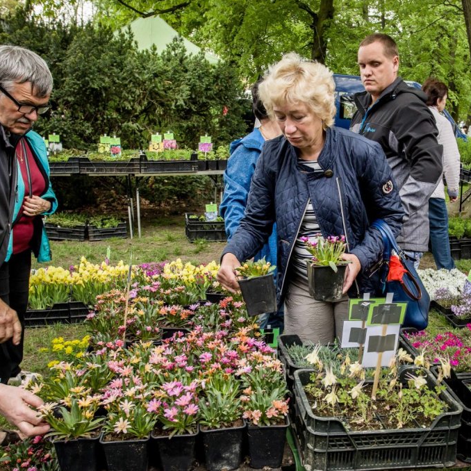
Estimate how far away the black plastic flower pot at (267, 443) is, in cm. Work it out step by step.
Endpoints: (272, 425), (272, 468)
Real size ≈ 15.5 cm
Size in the image = 468 − 425 = 43 px
Focal length ≈ 540 px
Depth = focal length × real size ÷ size in the image = 540 × 15.5 ÷ 43 = 194.7 cm
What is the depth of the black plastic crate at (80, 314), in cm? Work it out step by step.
Endpoints: (68, 311), (89, 311)
Real size ≈ 17.6 cm
Size in the image = 89 − 68 = 21 px
Depth = focal length × real size ÷ size in the image = 540 × 17.6 ÷ 21 = 452.6 cm
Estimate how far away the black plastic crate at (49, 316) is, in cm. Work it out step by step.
Endpoints: (24, 317), (69, 312)
Real size ≈ 37.4 cm
Size in the image = √((69 − 24)² + (317 − 312)²) = 45 px
Depth = focal length × real size ÷ size in the image = 540 × 37.4 ÷ 45 = 448.8 cm
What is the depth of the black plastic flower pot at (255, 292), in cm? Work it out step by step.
Endpoints: (254, 277), (262, 314)
Real size ≈ 15.6 cm
Size in the image = √((262 − 254)² + (314 − 277)²) = 38 px
Depth = focal length × real size ÷ size in the image = 540 × 15.6 ÷ 38 = 221.7 cm
